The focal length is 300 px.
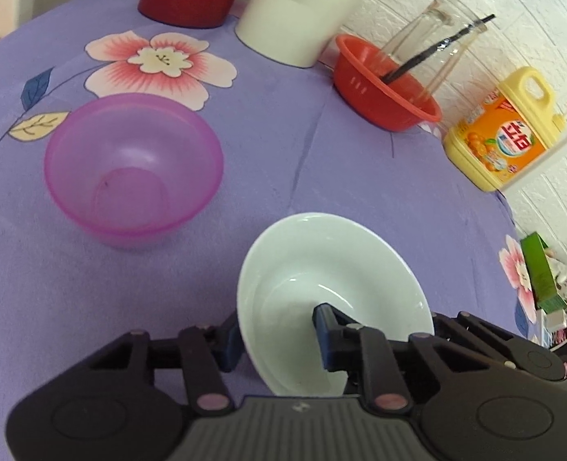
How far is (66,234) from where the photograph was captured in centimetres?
14.3

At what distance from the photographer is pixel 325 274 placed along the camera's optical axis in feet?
0.562

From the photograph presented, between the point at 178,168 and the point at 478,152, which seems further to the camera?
the point at 478,152

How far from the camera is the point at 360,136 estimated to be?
34.4cm

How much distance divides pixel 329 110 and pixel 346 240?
0.230 meters

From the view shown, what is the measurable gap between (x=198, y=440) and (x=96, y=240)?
0.472 ft

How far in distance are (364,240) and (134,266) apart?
0.130m

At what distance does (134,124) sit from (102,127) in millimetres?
21

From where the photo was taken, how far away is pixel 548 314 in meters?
0.507

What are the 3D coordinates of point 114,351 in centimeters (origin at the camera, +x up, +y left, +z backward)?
(-3.7, 5.4, -8.0)

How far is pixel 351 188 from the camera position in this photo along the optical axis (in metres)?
0.280

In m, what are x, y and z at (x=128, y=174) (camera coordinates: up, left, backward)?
(0.037, 0.103, -0.181)

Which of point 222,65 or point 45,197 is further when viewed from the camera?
point 222,65

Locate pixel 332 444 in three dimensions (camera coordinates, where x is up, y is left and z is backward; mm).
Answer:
(-40, -8, -46)

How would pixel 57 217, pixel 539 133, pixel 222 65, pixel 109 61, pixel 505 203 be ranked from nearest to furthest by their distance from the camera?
pixel 57 217
pixel 109 61
pixel 222 65
pixel 539 133
pixel 505 203

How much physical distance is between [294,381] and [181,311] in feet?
0.233

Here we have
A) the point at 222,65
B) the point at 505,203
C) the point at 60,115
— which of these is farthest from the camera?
the point at 505,203

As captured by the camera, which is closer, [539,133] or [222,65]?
[222,65]

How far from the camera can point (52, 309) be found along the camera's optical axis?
12.2cm

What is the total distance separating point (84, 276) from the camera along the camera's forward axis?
0.139 metres

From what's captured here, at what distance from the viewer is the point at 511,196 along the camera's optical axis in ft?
1.939

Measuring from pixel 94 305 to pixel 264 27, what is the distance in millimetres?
353

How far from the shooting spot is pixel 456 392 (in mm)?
55
